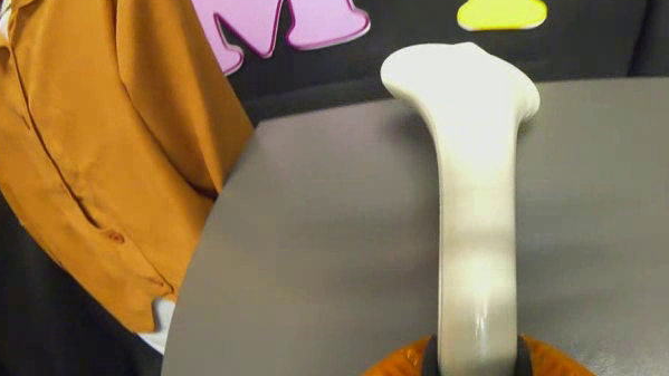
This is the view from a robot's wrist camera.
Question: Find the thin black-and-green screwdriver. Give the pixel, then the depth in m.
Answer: I don't see a thin black-and-green screwdriver.

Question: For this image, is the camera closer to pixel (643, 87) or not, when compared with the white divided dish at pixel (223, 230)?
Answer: No white divided dish in view, so I can't say.

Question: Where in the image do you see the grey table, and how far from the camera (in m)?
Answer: (651, 215), 0.158 m

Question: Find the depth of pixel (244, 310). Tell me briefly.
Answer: The camera is 0.225 m from pixel (244, 310).

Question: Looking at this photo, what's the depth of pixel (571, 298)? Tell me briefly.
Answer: About 0.149 m from the camera.

